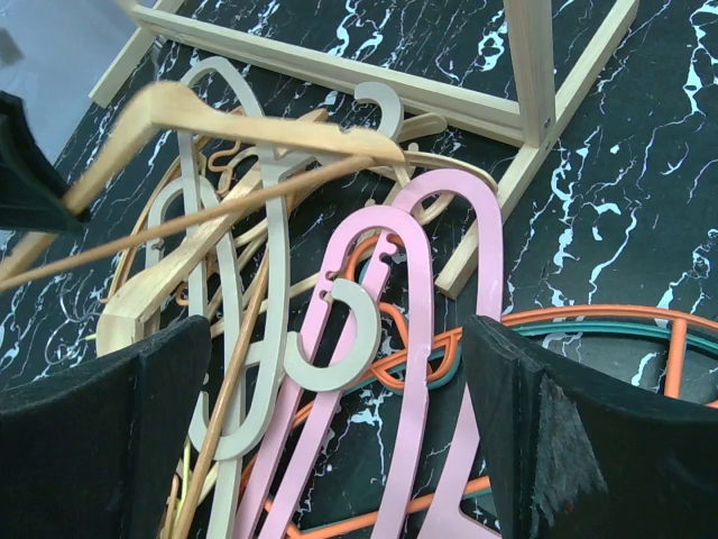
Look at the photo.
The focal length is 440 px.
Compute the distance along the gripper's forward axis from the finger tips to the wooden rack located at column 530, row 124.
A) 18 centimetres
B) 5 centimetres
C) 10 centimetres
A
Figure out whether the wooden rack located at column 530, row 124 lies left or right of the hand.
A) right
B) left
A
